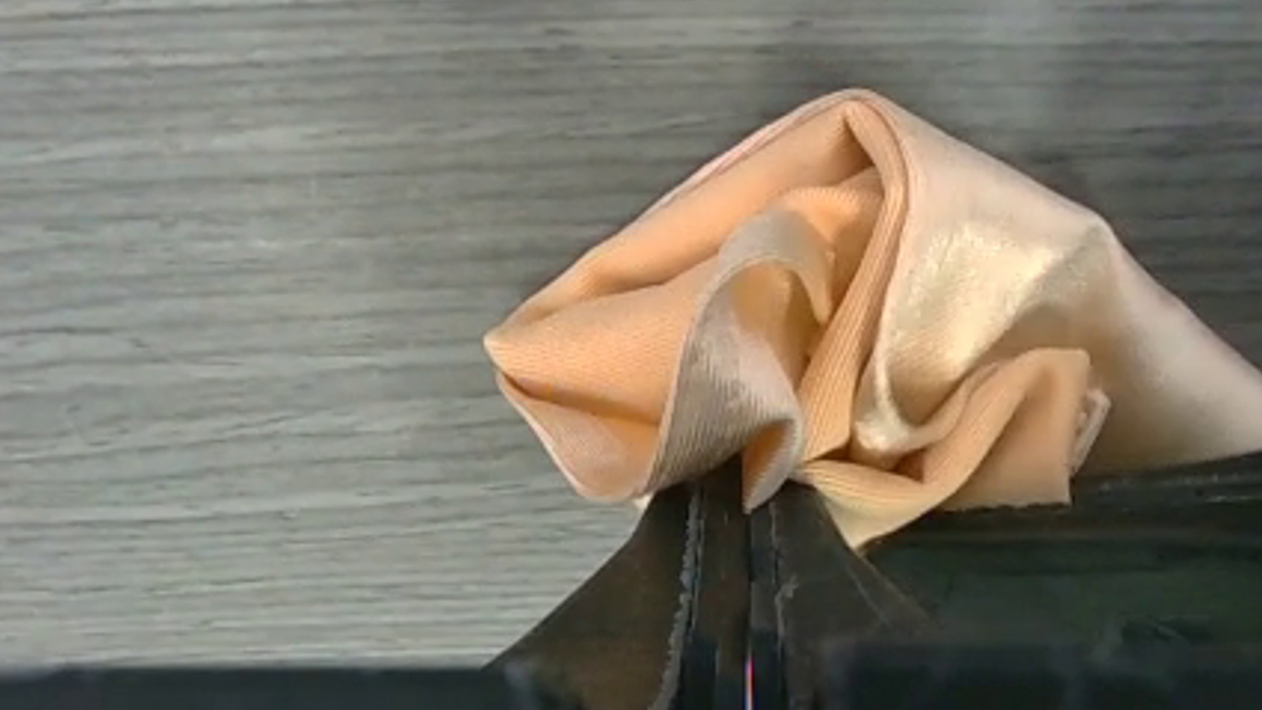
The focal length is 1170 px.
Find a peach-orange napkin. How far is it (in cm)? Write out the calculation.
Location: (856, 307)
Endpoints: (828, 96), (933, 507)
Apparent size = √((933 − 828)² + (507 − 96)²) = 424 px
Physical size ≈ 5.0 cm
Depth = focal length × physical size ÷ apparent size = 1170 × 5.0 ÷ 424 = 13.8 cm
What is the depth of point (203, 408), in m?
0.16
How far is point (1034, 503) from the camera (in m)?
0.14
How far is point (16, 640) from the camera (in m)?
0.17
